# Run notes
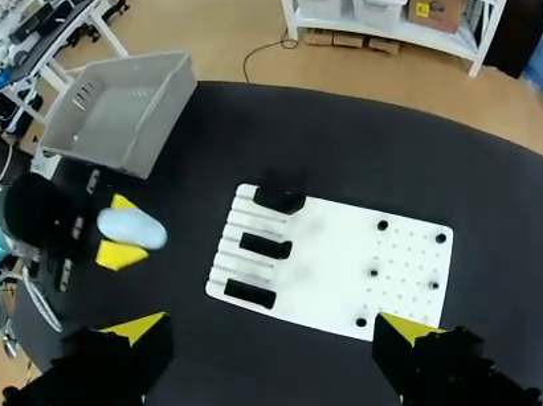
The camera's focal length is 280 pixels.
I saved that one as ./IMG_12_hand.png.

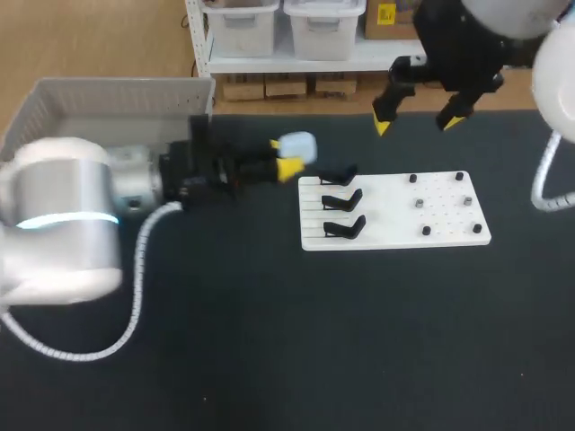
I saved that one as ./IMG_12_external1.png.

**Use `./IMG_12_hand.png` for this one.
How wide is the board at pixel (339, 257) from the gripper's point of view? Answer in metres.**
0.159 m.

